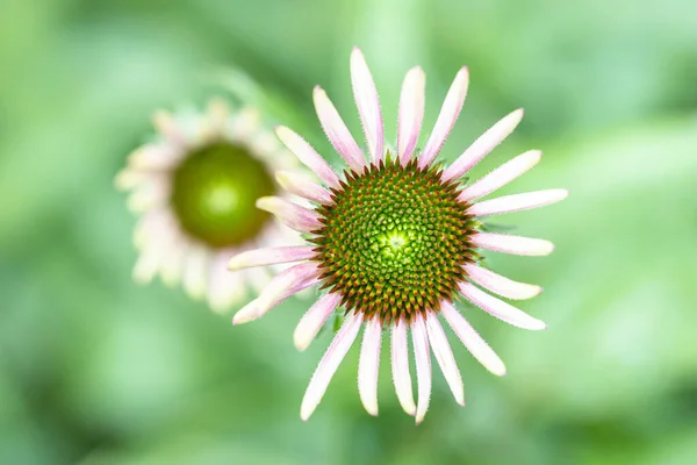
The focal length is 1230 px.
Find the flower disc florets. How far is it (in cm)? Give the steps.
Position in the image: (394, 241)
Edges: (346, 309), (439, 170)
Size in the image = √((439 − 346)² + (309 − 170)²) = 167 px
Physical size ≈ 2.9 cm
Distance from the camera = focal length × physical size / size in the image = 1230 × 2.9 / 167 = 21.4 cm
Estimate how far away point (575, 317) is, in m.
0.274
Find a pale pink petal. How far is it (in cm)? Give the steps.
Position in the image: (367, 104)
Edges: (356, 48), (379, 162)
Size in the image = √((379 − 356)² + (162 − 48)²) = 116 px
Physical size ≈ 1.9 cm
Distance from the camera = focal length × physical size / size in the image = 1230 × 1.9 / 116 = 20.1 cm
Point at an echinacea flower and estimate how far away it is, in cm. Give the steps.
Position in the image: (397, 244)
Edges: (376, 412), (418, 70)
Size in the image = √((418 − 376)² + (412 − 70)²) = 345 px
Physical size ≈ 5.9 cm
Distance from the camera = focal length × physical size / size in the image = 1230 × 5.9 / 345 = 21.0 cm
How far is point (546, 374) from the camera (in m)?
0.280
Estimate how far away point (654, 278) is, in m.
0.273
